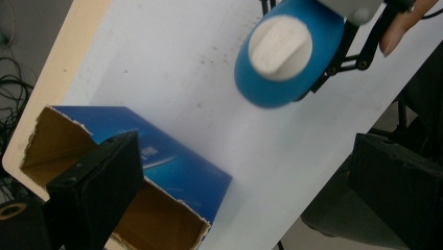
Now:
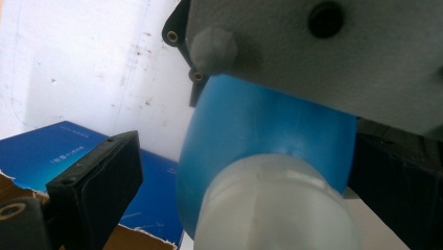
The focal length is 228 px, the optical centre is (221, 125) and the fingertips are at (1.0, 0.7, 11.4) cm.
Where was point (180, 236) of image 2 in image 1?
[214, 217]
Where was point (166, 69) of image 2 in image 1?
[223, 79]
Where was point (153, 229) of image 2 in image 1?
[192, 205]
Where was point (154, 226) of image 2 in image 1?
[193, 204]
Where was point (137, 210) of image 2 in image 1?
[179, 187]
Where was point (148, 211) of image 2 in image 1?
[189, 191]
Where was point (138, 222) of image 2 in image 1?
[181, 196]
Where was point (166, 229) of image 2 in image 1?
[202, 210]
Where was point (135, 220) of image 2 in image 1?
[179, 194]
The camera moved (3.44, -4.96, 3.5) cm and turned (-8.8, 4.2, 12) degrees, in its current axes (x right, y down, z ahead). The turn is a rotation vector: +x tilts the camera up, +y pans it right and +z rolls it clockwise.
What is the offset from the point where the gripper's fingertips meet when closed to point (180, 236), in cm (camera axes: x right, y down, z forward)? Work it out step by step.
Same point in image 1: (214, 217)
Lens distortion: small
With the camera's turn undone = (214, 217) rotated by (8.8, -4.2, -12) degrees = (213, 180)
Disparity in y = 180 - 236 = -56 px
Pixels from centre = 180 - 125 = 55 px
Depth = (focal length * move down - pixels from centre * move ahead) / disparity = (228 * (-4.96) - 55 * 3.5) / (-56) = (-1130.88 - 192.5) / (-56) = -1323.38 / (-56) = 23.6 cm
Right of the camera: about -4.4 cm
Down from the camera: about 11.7 cm
Offset = (right, down, depth) - fingertips = (-4.4, 11.7, 23.6) - (1.0, 0.7, 11.4) = (-5.4, 11.0, 12.2) cm
Would closing now pinch that exact spot? no
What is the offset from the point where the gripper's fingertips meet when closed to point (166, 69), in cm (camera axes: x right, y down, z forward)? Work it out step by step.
Same point in image 1: (223, 79)
Lens distortion: small
With the camera's turn undone = (223, 79) rotated by (8.8, -4.2, -12) degrees = (192, 44)
Disparity in x = 192 - 166 = 26 px
Pixels from centre = 192 - 221 = -29 px
Depth = (focal length * move right - pixels from centre * move ahead) / disparity = (228 * 3.44 - (-29) * 3.5) / 26 = (784.32 - (-101.5)) / 26 = 885.82 / 26 = 34.1 cm
Right of the camera = (x - centre x) * depth / focal length = (166 - 221) * 34.1 / 228 = -8.2 cm
Down from the camera = (y - centre y) * depth / focal length = (69 - 125) * 34.1 / 228 = -8.4 cm
Offset = (right, down, depth) - fingertips = (-8.2, -8.4, 34.1) - (1.0, 0.7, 11.4) = (-9.2, -9.1, 22.7) cm
Would closing now pinch that exact spot? no
